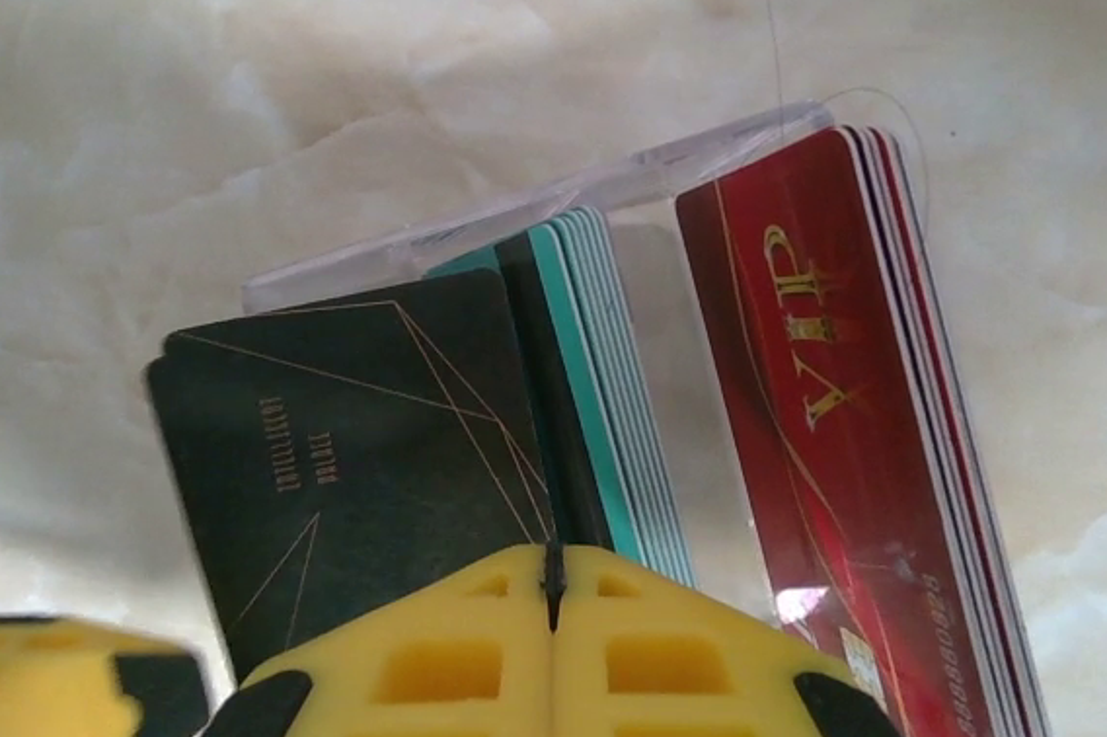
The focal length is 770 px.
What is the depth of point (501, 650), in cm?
6.7
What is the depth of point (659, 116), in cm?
16.7
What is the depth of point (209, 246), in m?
0.19
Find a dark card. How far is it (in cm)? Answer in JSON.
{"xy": [349, 437], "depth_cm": 12.3}
